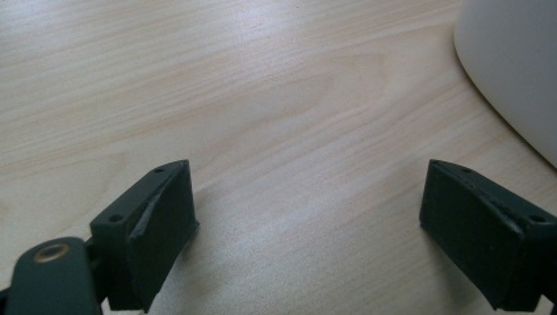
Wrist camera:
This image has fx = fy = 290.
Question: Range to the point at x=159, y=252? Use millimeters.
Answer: 73 mm

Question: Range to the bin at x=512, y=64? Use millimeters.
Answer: 127 mm

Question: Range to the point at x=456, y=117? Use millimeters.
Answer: 136 mm

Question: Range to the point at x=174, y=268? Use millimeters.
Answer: 107 mm

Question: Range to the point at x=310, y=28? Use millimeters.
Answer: 162 mm

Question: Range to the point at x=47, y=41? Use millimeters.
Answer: 159 mm

